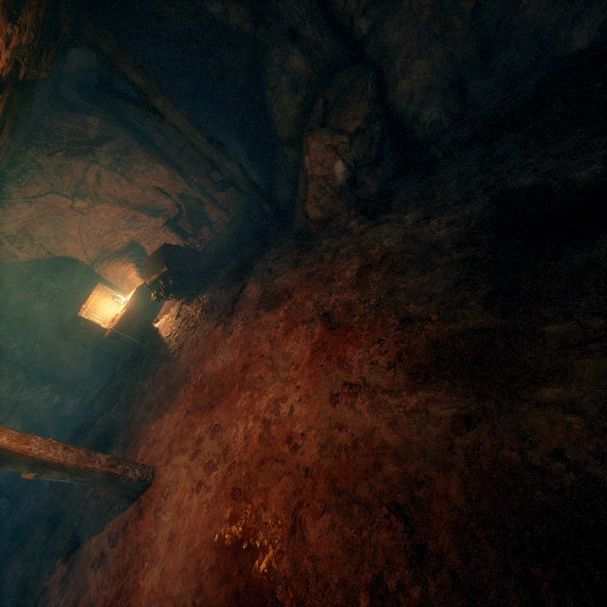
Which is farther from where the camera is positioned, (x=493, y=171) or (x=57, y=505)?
(x=57, y=505)

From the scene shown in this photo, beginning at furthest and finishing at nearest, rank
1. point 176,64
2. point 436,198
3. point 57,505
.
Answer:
point 176,64 → point 57,505 → point 436,198

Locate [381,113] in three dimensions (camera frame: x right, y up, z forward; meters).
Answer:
(1.14, 2.77, 4.42)

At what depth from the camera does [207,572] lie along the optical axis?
2717mm

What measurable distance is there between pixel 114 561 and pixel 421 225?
5751mm

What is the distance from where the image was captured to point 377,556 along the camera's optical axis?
6.53 feet

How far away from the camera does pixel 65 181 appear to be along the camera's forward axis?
955 cm

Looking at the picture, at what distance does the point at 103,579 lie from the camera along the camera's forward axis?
388 centimetres

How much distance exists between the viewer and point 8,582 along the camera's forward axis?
540 centimetres

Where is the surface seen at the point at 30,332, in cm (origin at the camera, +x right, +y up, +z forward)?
(-964, -102, 1073)

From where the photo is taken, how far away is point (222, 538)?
285 centimetres

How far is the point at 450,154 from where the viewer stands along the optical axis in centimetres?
399

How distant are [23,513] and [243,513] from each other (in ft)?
27.5

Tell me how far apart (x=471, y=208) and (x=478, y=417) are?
2.18 m

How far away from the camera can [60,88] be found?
742 cm

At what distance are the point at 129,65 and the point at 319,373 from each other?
596 centimetres

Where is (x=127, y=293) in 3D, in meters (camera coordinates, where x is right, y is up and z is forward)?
(-6.58, 0.37, 11.34)

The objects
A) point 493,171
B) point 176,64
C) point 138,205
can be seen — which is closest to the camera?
point 493,171

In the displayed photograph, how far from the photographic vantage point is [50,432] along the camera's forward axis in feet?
31.4

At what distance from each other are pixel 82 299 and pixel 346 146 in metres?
11.4

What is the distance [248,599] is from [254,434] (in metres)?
1.35

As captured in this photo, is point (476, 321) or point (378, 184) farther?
point (378, 184)

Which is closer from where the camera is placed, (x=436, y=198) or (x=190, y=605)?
(x=190, y=605)
